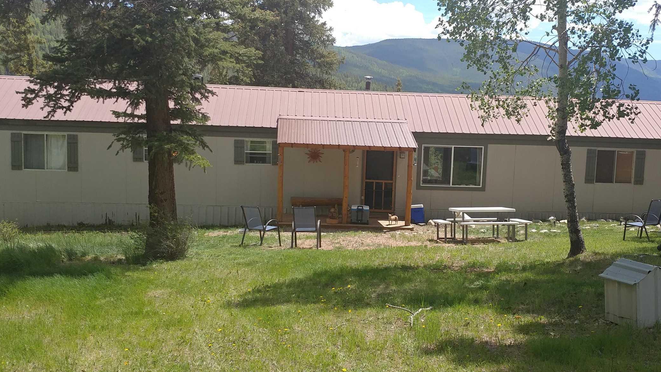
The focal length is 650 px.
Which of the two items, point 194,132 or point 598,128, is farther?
point 598,128

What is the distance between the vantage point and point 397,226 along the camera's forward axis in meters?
15.7

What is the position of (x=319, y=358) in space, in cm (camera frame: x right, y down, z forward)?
(-9, 140, 525)

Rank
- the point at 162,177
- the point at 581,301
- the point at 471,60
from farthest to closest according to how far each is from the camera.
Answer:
1. the point at 162,177
2. the point at 471,60
3. the point at 581,301

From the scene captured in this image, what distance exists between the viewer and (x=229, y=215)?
17.2 metres

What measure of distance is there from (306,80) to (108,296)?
2313 centimetres

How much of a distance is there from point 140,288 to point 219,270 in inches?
60.2

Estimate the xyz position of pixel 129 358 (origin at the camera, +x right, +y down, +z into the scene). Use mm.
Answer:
(-1620, 1402, 5330)

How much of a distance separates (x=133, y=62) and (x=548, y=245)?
7.75m

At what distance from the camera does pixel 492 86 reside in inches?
374

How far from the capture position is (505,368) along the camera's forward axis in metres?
4.91

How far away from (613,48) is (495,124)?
9.14 m

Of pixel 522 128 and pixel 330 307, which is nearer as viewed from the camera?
pixel 330 307

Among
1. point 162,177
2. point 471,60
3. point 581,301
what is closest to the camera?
point 581,301

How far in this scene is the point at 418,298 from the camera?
7.22 meters

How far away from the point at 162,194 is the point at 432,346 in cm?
687

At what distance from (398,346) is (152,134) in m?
6.86

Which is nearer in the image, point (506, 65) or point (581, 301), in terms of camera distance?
point (581, 301)

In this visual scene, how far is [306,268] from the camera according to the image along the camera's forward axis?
9522 millimetres

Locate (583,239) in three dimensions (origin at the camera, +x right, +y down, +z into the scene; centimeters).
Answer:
(466, 98, 1159)

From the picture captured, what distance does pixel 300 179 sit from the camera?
17224mm

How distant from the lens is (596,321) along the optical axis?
6053mm

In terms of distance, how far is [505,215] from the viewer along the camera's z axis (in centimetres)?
1719
